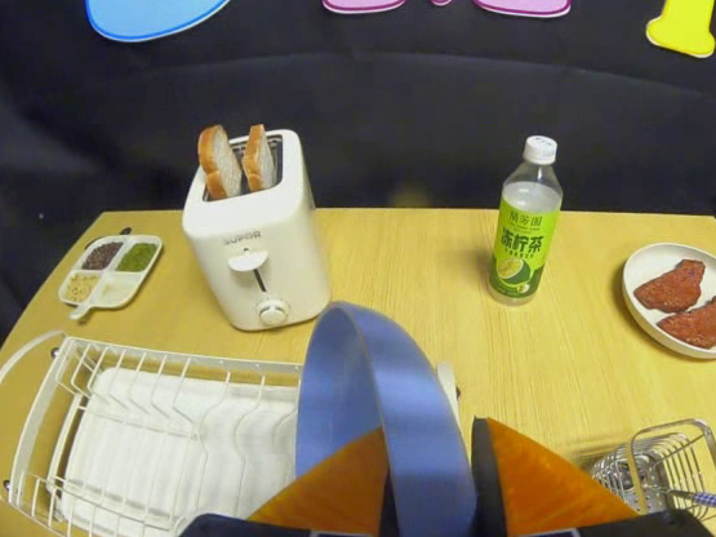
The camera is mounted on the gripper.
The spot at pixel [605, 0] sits 39 cm from the camera.
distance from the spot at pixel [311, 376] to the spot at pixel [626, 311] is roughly 37 cm
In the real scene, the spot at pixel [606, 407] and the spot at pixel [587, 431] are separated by 4 cm, point to point.
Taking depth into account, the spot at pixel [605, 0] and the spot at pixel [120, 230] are 84 cm apart.
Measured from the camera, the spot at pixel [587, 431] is 31 cm away.
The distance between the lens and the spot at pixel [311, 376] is 25 cm.
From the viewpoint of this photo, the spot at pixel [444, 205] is 67 cm away.
